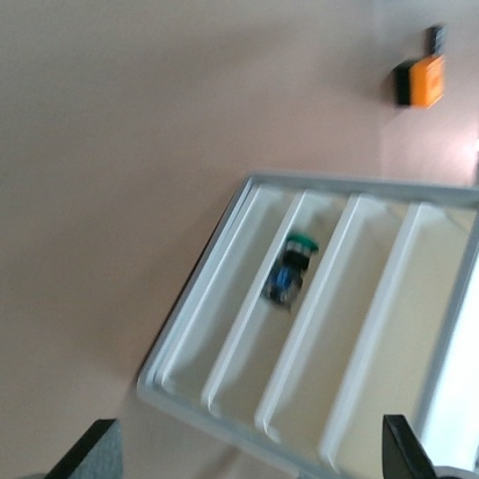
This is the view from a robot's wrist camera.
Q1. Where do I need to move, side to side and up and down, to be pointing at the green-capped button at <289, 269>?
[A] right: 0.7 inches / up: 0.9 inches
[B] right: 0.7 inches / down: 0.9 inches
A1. A

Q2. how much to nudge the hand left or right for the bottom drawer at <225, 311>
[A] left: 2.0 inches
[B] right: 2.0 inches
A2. A

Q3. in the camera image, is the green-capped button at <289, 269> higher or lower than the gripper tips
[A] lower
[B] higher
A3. B

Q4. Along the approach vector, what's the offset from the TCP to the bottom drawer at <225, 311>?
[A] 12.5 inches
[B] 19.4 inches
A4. A

